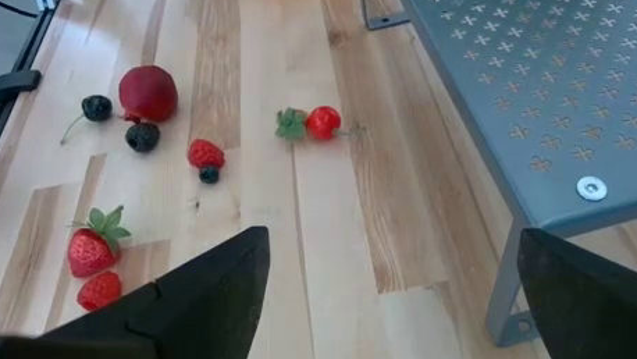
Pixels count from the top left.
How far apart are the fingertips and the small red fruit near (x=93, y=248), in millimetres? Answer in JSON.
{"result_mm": 265}

